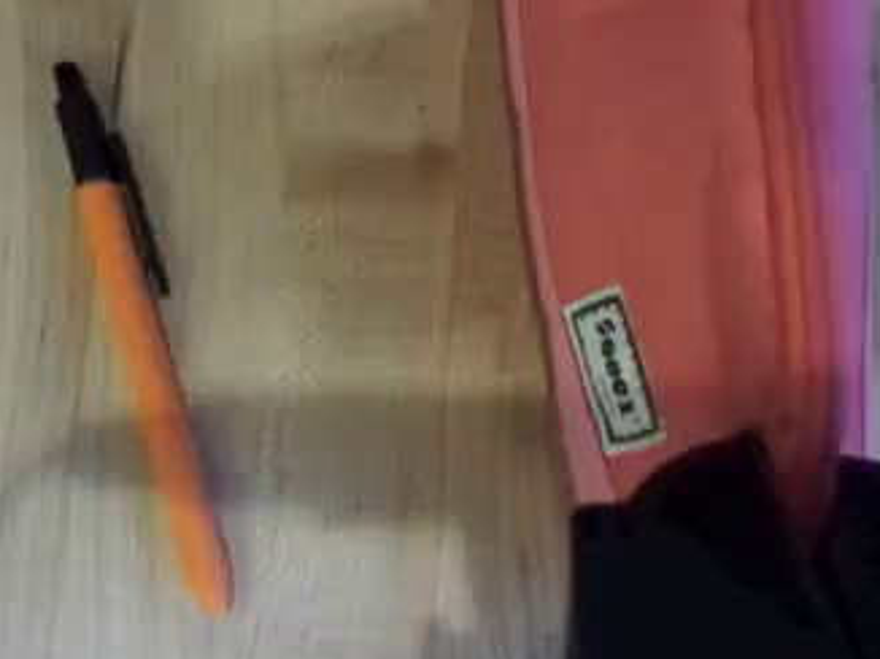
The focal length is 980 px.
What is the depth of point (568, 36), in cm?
21.3
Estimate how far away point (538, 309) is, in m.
0.266
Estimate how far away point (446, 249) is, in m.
0.266
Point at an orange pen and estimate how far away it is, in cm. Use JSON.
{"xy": [144, 384], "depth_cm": 24.7}
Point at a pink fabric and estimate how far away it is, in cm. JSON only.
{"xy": [670, 182], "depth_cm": 20.0}
